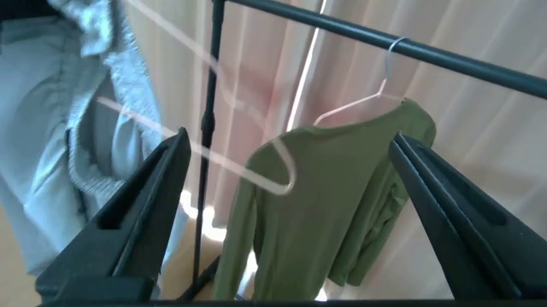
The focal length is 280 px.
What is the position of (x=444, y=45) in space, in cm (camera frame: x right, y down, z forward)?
(34.1, -21.8, 54.9)

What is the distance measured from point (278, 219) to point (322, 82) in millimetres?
382

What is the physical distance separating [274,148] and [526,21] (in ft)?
1.596

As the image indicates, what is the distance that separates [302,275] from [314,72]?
0.495 meters

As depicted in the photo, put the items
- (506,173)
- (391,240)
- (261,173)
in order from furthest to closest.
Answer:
(391,240) → (506,173) → (261,173)

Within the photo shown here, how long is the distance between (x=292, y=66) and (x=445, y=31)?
33.5 cm

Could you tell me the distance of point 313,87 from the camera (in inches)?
28.41

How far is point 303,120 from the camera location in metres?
0.792

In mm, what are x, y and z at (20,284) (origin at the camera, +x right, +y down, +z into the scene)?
(-986, 507, 1068)

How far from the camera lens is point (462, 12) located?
507mm

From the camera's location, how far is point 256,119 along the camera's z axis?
85.1 centimetres

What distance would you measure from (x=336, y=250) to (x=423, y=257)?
0.407 m

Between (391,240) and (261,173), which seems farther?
(391,240)

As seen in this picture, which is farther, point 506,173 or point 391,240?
point 391,240

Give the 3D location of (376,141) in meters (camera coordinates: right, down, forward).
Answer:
(0.180, -0.022, 0.481)

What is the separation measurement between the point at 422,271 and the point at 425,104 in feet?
1.874

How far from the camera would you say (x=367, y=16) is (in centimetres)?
58.0

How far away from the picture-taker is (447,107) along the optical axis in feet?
1.984

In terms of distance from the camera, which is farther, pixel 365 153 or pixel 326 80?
pixel 326 80

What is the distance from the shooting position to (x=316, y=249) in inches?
23.76

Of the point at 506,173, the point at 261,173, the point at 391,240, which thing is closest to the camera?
the point at 261,173

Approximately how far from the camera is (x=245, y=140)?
0.915 metres

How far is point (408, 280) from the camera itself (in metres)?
0.933
